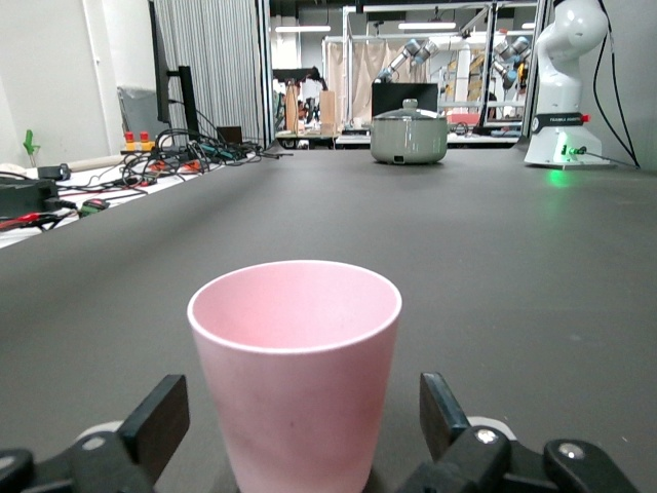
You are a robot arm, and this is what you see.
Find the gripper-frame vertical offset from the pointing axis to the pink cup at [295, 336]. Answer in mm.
Up: 22 mm
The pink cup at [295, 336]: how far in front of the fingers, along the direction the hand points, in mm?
19 mm
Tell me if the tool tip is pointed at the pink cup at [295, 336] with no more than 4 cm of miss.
Yes
